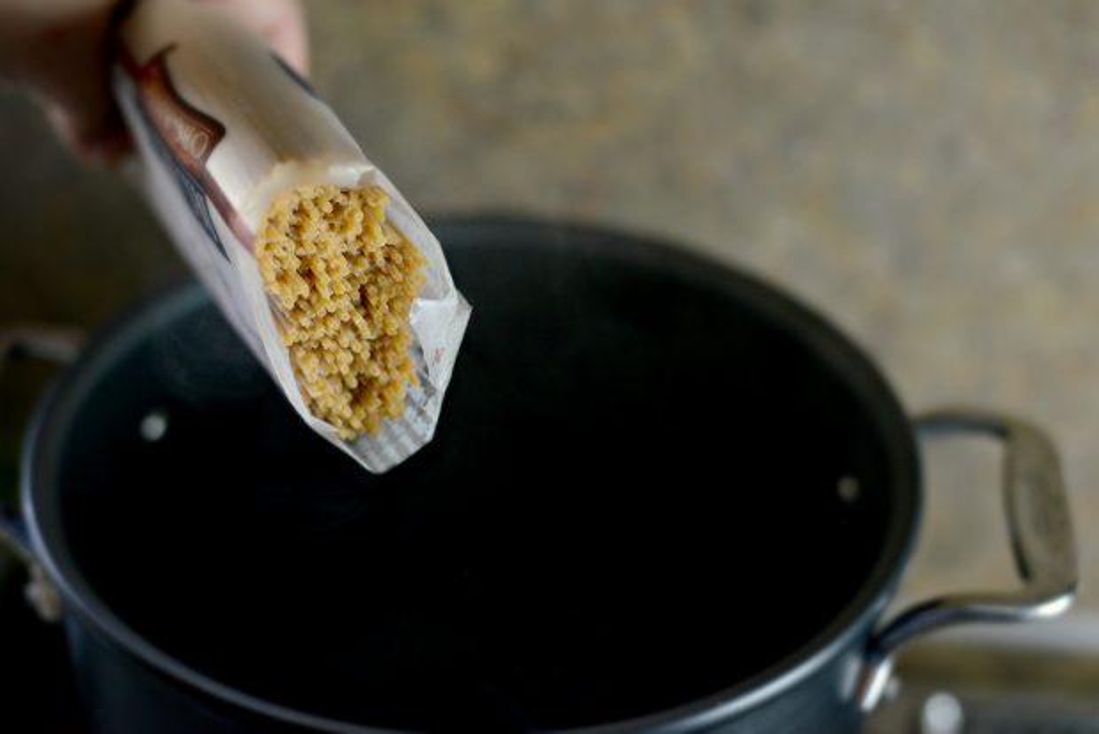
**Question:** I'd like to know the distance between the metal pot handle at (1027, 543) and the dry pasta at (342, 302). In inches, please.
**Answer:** 9 inches

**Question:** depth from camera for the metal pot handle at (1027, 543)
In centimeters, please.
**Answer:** 64 centimeters

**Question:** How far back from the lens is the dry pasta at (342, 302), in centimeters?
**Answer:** 54 centimeters

